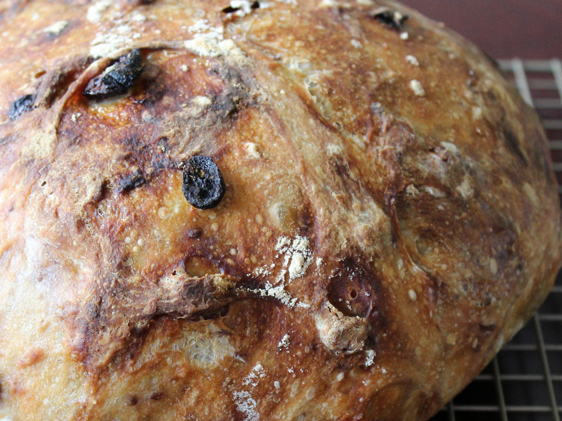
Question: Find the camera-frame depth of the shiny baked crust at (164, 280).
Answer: Approx. 34.4 centimetres.

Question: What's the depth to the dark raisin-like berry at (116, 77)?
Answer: Approx. 36.3 centimetres.

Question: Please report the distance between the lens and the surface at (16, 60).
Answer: Approx. 38.9 centimetres.

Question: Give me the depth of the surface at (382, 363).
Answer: Approx. 35.4 centimetres.

